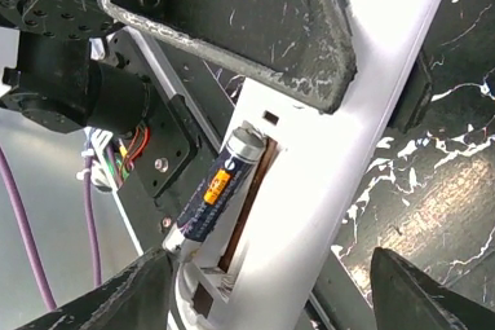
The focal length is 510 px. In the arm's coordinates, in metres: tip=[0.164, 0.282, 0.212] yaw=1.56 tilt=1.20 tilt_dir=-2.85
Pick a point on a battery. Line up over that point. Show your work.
Battery: pixel (243, 149)
Where the gripper would land: (273, 260)
Offset right in the picture: about 0.008 m, after correcting for the viewing angle (in raw pixels, the point is left of the landing spot)
Offset up in the picture: about 0.027 m
Picture right, in the arm's axes = (cos(yaw), sin(yaw)) = (cos(1.56), sin(1.56)) = (0.011, 1.000)
Picture up, in the arm's axes = (-sin(yaw), cos(yaw)) = (-1.000, 0.011)
Move = offset right * picture right + offset up * picture up = 0.008 * (0.011, 1.000) + 0.027 * (-1.000, 0.011) = (-0.027, 0.008) m
Goal = tip + move = (0.164, 0.282) + (-0.027, 0.008) = (0.137, 0.290) m
Length of the move = sqrt((-0.027)^2 + 0.008^2) = 0.028 m
Lined up already (within 0.02 m)? 0.028 >= 0.02, so no
